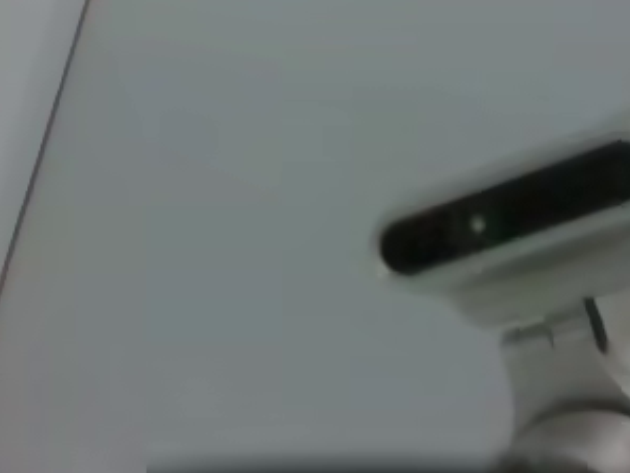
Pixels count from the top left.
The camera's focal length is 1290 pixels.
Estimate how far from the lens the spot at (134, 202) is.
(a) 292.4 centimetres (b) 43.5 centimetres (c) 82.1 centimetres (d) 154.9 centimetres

(c)

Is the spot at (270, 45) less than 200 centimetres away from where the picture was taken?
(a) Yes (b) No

(a)

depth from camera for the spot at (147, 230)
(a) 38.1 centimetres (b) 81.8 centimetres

(b)

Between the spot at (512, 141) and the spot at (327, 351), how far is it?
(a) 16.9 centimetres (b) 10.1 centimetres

(a)

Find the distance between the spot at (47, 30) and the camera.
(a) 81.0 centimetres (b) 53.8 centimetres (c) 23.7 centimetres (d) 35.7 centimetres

(a)

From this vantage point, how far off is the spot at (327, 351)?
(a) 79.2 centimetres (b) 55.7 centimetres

(a)

